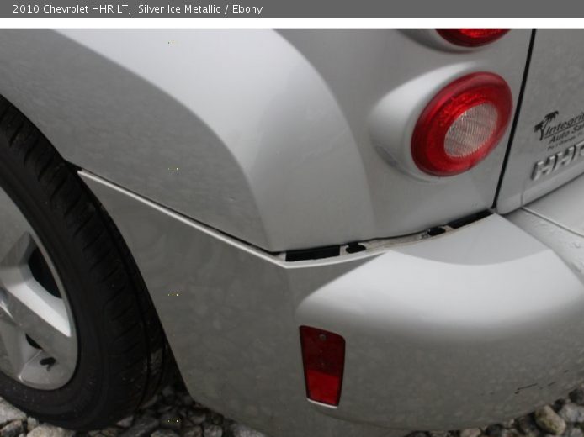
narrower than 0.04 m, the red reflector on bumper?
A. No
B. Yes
A

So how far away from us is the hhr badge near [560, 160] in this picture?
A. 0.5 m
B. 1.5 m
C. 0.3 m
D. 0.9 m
B

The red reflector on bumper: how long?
0.1 m

